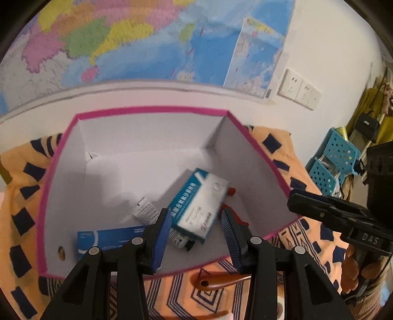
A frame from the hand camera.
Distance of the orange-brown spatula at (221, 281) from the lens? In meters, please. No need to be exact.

0.16 m

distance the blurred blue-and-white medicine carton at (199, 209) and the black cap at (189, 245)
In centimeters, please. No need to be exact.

5 cm

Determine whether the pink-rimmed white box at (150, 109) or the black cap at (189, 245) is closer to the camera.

The black cap

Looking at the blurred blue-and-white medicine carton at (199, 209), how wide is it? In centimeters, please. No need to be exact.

7 cm

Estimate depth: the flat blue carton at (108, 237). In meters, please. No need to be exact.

0.15 m

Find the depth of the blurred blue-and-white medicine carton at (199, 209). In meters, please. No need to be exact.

0.21 m

